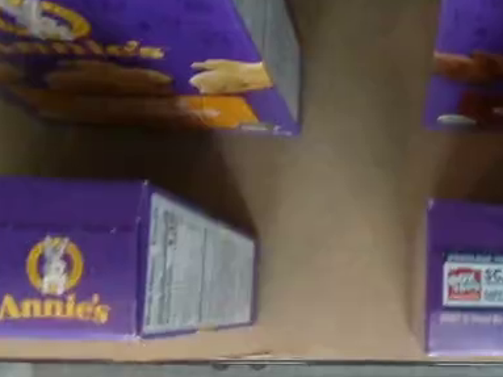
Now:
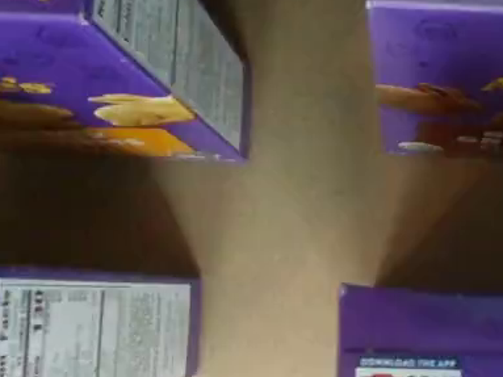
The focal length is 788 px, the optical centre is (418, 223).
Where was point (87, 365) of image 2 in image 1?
[195, 287]
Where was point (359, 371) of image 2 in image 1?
[446, 265]
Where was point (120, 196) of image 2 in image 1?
[186, 165]
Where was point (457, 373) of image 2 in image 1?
out of view
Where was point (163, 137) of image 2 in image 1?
[238, 106]
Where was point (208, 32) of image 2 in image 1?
[281, 13]
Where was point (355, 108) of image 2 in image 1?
[396, 88]
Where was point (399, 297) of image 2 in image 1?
[477, 207]
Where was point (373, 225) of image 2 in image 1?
[413, 192]
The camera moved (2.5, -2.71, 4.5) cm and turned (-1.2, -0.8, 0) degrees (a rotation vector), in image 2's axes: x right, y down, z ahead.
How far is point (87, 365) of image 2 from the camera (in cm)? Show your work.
In image 1: (195, 287)
Lens distortion: small
With the camera's turn undone = (195, 287) rotated by (1.2, 0.8, 0) degrees = (207, 270)
Parallax in x = 207 − 87 = 120 px
Pixels from centre = 207 − 418 = -211 px
Depth = (focal length × move right − pixels from centre × move ahead) ÷ parallax = (788 × 2.5 − (-211) × 4.5) ÷ 120 = (1970 − (-949.5)) ÷ 120 = 2919.5 ÷ 120 = 24.3 cm
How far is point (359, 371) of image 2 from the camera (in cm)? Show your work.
In image 1: (446, 265)
Lens distortion: small
With the camera's turn undone = (446, 265) rotated by (1.2, 0.8, 0) degrees = (457, 248)
Parallax in y = 248 − 371 = -123 px
Pixels from centre = 248 − 223 = 25 px
Depth = (focal length × move down − pixels from centre × move ahead) ÷ parallax = (788 × (-2.71) − 25 × 4.5) ÷ (-123) = (-2135.48 − 112.5) ÷ (-123) = -2247.98 ÷ (-123) = 18.3 cm
